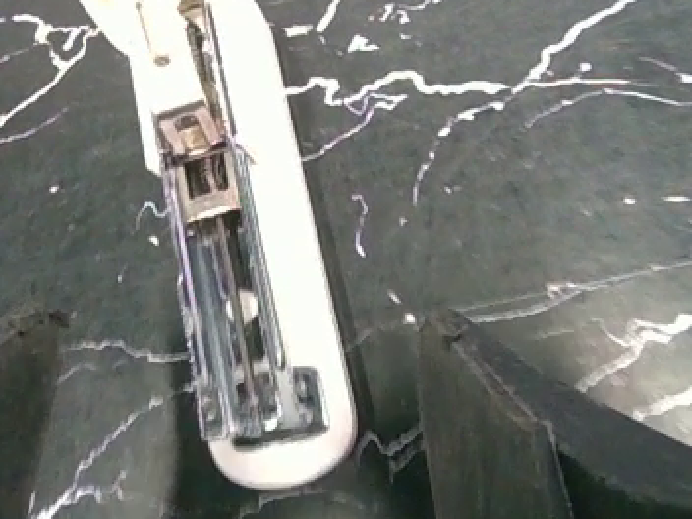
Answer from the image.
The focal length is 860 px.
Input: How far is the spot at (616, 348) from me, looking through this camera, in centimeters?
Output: 16.6 centimetres.
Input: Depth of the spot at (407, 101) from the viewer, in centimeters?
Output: 18.3 centimetres.
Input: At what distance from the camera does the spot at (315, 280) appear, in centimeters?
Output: 17.3 centimetres.
